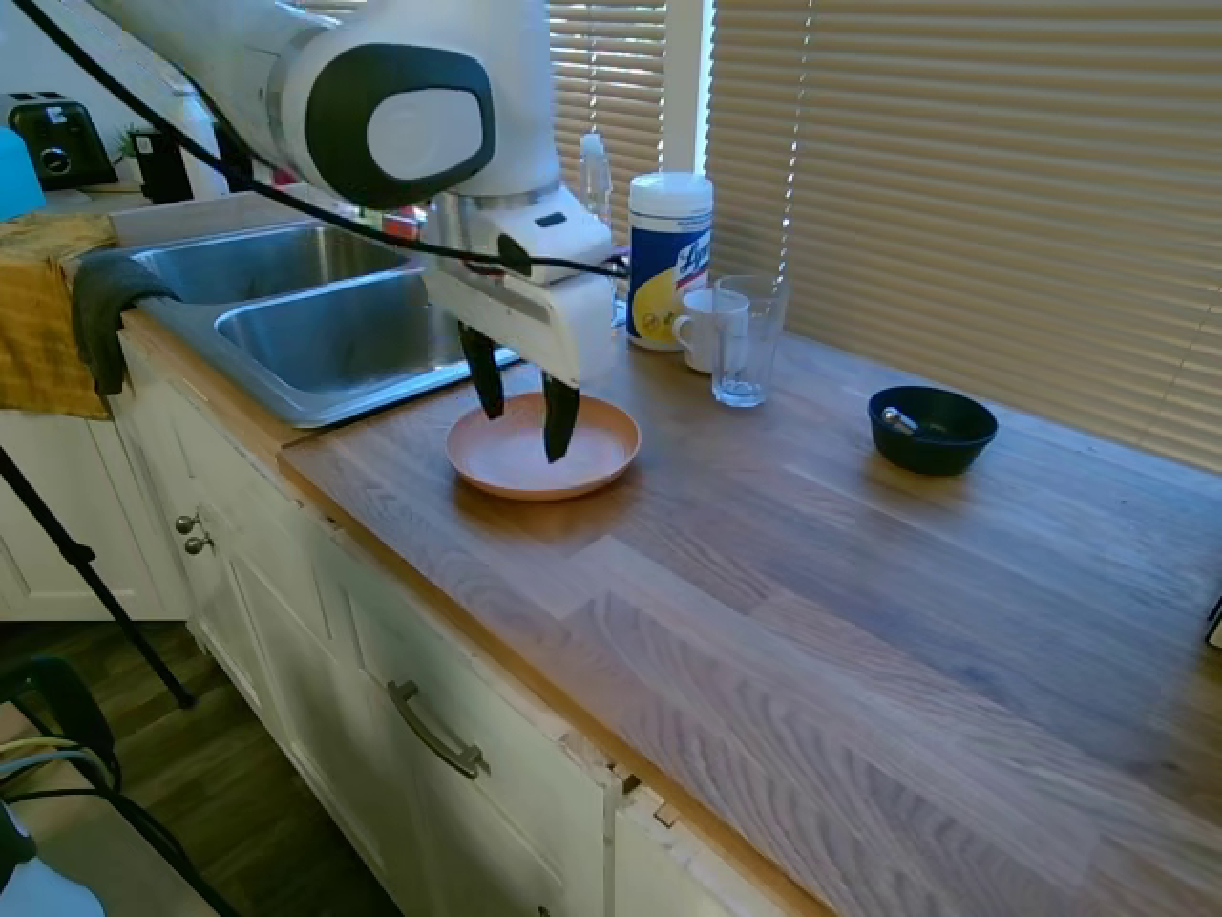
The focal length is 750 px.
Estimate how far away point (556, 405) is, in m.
0.571
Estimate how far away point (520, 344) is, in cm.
55.2
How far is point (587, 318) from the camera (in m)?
0.495
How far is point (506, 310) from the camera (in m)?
0.546
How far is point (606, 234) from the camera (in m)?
0.493
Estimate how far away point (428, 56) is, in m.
0.395
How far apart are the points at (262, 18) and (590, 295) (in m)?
0.247
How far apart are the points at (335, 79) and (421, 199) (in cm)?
7.5
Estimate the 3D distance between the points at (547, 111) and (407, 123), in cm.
10.7
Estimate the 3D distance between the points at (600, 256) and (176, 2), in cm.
26.9
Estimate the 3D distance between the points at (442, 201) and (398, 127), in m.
0.102
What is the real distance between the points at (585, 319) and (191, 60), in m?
0.269
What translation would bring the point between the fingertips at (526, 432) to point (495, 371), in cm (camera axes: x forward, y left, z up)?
-0.1, 2.6, 5.2
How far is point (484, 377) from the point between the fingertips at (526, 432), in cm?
5.9
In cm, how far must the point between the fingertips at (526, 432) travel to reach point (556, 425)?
6.7
